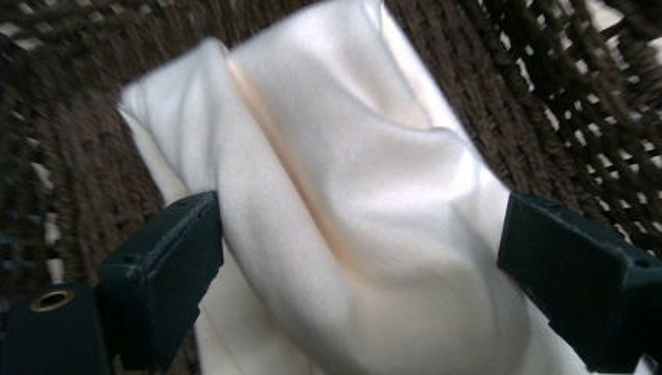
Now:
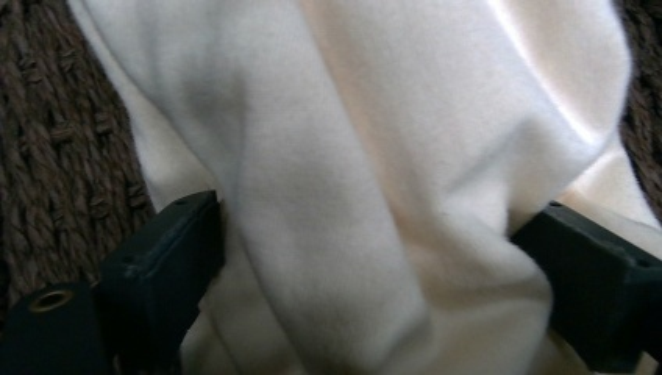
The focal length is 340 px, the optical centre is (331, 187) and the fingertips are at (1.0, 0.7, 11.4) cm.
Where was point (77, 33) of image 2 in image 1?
[133, 153]
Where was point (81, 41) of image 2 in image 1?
[135, 157]
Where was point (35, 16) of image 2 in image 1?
[106, 144]
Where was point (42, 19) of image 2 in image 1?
[111, 145]
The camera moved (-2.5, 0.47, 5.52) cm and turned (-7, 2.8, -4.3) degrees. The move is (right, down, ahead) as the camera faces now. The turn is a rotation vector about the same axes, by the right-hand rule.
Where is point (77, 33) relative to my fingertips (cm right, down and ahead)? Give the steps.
Match in image 1: (133, 153)
Lens distortion: small
Without the rotation = (133, 153) rotated by (7, -2.8, 4.3) degrees = (110, 92)
Disparity in y = 92 - 33 = 59 px
Pixels from centre = 92 - 187 = -95 px
Depth = (focal length * move down - pixels from centre * move ahead) / disparity = (340 * 0.47 - (-95) * 5.52) / 59 = (159.8 - (-524.4)) / 59 = 684.2 / 59 = 11.6 cm
Right of the camera = (x - centre x) * depth / focal length = (77 - 331) * 11.6 / 340 = -8.7 cm
Down from the camera = (y - centre y) * depth / focal length = (33 - 187) * 11.6 / 340 = -5.3 cm
From the fingertips = (right, down, depth) - fingertips = (-8.7, -5.3, 11.6) - (1.0, 0.7, 11.4) = (-9.7, -6.0, 0.2) cm
Between the fingers? no
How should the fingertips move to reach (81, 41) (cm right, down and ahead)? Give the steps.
Match in image 1: (135, 157)
Lens distortion: small
Without the rotation = (135, 157) rotated by (7, -2.8, 4.3) degrees = (112, 97)
Disparity in y = 97 - 41 = 56 px
Pixels from centre = 97 - 187 = -90 px
Depth = (focal length * move down - pixels from centre * move ahead) / disparity = (340 * 0.47 - (-90) * 5.52) / 56 = (159.8 - (-496.8)) / 56 = 656.6 / 56 = 11.7 cm
Right of the camera = (x - centre x) * depth / focal length = (81 - 331) * 11.7 / 340 = -8.6 cm
Down from the camera = (y - centre y) * depth / focal length = (41 - 187) * 11.7 / 340 = -5.0 cm
From the fingertips = (right, down, depth) - fingertips = (-8.6, -5.0, 11.7) - (1.0, 0.7, 11.4) = (-9.6, -5.7, 0.3) cm
Between the fingers? no
